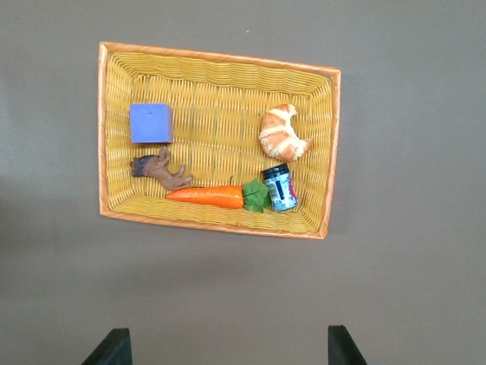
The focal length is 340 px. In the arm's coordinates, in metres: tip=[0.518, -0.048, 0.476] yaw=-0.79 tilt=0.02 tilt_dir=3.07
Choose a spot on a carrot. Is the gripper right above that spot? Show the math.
Carrot: pixel (225, 195)
Going straight down, the gripper lands at: (248, 210)
Gap right in the image ≈ -0.040 m
Gap up in the image ≈ 0.027 m
Image right, in the arm's axes = (cos(yaw), sin(yaw)) = (cos(-0.79), sin(-0.79)) = (0.704, -0.710)
Image up, in the arm's axes = (-sin(yaw), cos(yaw)) = (0.710, 0.704)
Move = gap right · image right + gap up · image up = -0.040 · (0.704, -0.710) + 0.027 · (0.710, 0.704) = (-0.009, 0.047) m
New position = tip + move = (0.518, -0.048) + (-0.009, 0.047) = (0.509, -0.001) m
Length of the move = √((-0.009)² + 0.047²) = 0.048 m
Lined up (within 0.02 m)? 0.048 ≥ 0.02, so no
